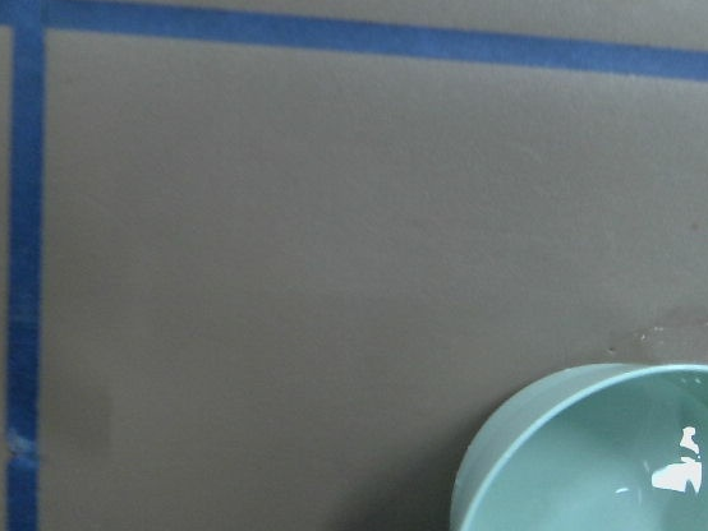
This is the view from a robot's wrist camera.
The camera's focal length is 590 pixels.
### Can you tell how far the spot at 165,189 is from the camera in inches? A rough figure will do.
It's 7 in away.

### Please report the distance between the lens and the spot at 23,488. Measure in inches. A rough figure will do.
The depth is 7 in.

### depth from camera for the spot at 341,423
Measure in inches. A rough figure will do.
8 in.

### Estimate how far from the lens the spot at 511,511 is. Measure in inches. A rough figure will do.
It's 8 in away.

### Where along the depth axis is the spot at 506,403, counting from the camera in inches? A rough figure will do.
Roughly 8 in from the viewpoint.

